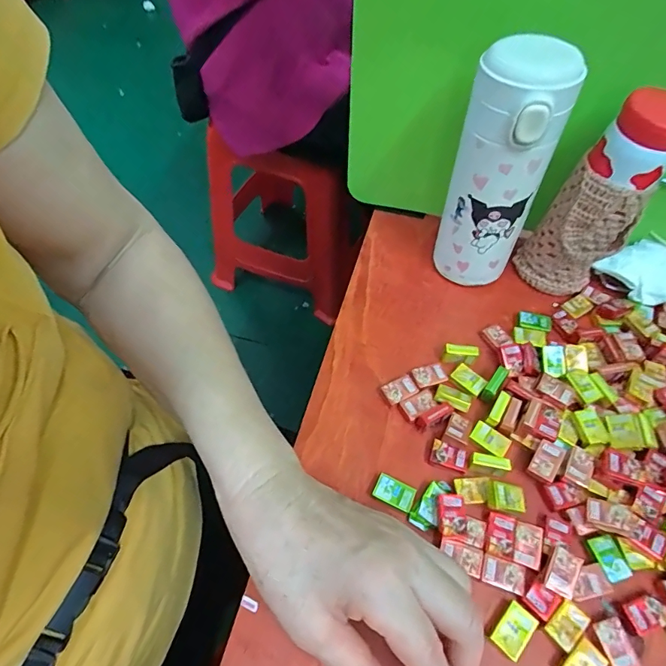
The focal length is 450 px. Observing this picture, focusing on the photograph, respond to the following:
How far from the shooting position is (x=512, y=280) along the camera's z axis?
1.380ft

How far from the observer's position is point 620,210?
32.3cm

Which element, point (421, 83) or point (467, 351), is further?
point (467, 351)

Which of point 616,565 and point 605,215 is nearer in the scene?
point 616,565

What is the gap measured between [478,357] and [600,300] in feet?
0.43

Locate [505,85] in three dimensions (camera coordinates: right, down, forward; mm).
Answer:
(103, -147, 268)

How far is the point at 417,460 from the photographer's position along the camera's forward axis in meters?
0.32

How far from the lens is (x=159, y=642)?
31.1 cm

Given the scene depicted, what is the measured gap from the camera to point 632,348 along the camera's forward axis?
0.35 metres

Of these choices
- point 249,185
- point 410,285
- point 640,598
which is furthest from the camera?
point 249,185

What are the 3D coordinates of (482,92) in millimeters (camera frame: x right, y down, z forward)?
(95, -152, 284)

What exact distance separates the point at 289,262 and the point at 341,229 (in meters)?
0.20

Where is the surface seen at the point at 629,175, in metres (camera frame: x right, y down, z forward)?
(0.201, -0.107, 0.305)

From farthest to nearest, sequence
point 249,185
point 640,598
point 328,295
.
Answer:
point 249,185, point 328,295, point 640,598

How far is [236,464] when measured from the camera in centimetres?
24.0

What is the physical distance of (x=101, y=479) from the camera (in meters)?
0.27

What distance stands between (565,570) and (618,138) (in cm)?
27.6

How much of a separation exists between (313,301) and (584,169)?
2.972 ft

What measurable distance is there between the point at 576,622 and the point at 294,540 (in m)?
0.17

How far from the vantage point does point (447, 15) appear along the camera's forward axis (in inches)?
8.41

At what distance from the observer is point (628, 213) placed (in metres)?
0.33

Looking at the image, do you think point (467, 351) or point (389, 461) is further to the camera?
point (467, 351)

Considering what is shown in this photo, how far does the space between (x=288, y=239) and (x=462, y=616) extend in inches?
48.65
